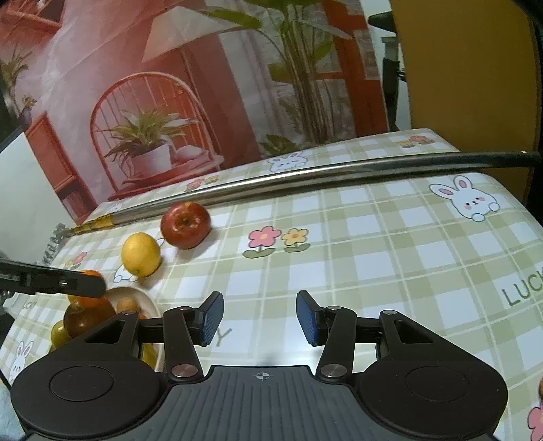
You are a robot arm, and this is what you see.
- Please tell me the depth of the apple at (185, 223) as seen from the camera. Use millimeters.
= 313
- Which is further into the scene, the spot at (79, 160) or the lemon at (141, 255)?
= spot at (79, 160)
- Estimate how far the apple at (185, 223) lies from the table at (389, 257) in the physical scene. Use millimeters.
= 241
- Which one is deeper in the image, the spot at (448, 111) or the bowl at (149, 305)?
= spot at (448, 111)
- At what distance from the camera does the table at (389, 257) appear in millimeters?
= 225
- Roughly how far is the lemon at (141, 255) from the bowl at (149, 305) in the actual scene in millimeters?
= 76
